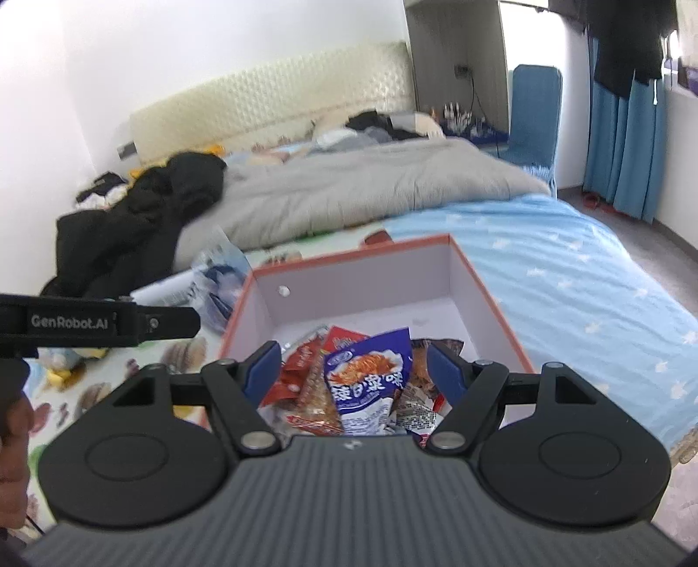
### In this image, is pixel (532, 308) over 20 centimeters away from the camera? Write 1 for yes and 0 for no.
1

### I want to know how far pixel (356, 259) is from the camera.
approx. 47.5 centimeters

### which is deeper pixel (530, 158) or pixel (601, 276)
pixel (530, 158)

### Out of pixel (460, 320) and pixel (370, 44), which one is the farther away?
pixel (370, 44)

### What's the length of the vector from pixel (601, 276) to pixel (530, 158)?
approx. 123.9 centimeters

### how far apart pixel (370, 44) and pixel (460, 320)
approx. 187.0 centimeters

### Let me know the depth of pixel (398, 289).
approx. 50.5 centimeters

